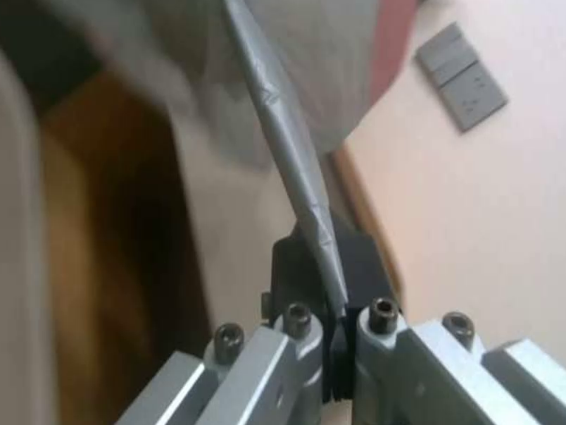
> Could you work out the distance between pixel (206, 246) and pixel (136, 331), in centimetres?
~29.6 cm
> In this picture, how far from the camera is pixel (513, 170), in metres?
~0.585 m
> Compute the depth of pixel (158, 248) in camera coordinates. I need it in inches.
~28.0 in
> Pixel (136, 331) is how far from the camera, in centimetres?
~56.4 cm
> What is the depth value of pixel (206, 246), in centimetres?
~35.2 cm
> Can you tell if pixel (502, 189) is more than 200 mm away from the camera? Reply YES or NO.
YES
